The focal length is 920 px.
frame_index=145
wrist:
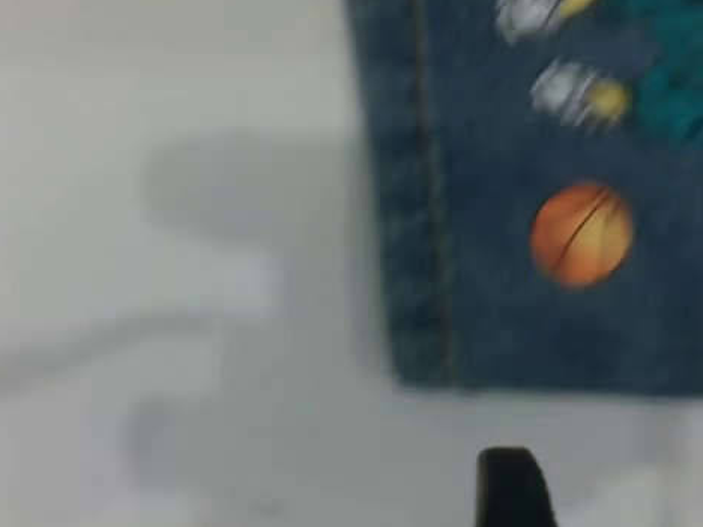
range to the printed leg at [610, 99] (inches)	10
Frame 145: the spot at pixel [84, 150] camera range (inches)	10
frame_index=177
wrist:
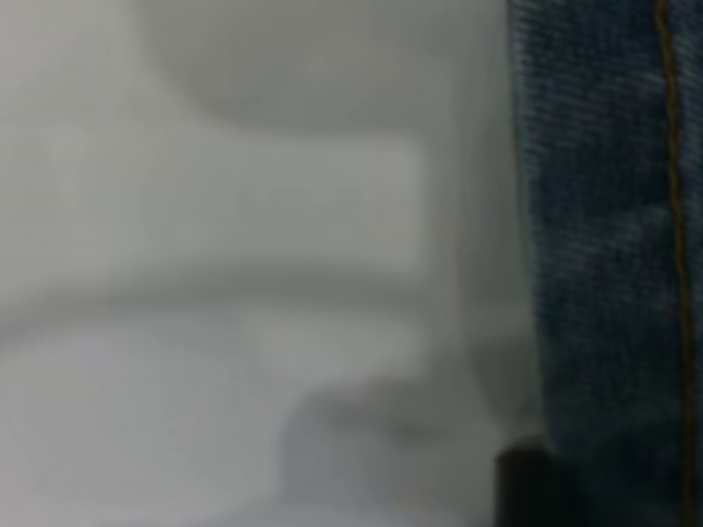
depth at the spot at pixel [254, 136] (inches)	4
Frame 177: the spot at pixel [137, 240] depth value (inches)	5
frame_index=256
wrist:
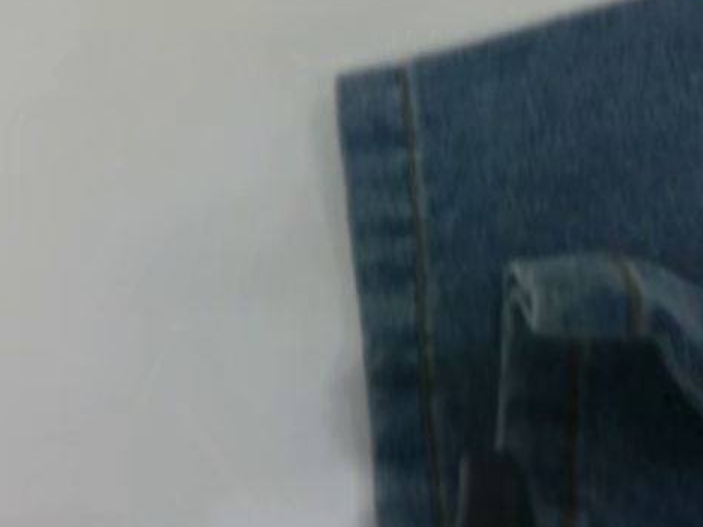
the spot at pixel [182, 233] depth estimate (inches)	8
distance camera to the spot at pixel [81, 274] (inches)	8
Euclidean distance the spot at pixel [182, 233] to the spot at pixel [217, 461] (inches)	2
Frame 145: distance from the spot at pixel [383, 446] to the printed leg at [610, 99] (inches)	5
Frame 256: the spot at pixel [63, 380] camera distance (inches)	8
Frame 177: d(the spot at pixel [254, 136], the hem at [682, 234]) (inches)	2
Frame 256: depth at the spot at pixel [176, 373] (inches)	8
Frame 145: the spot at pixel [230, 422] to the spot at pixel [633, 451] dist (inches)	4
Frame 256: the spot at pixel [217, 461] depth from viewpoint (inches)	7
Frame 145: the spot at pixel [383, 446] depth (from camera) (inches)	10
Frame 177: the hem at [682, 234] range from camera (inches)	4
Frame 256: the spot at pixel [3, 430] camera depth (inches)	7
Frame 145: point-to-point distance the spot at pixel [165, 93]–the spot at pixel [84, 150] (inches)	1
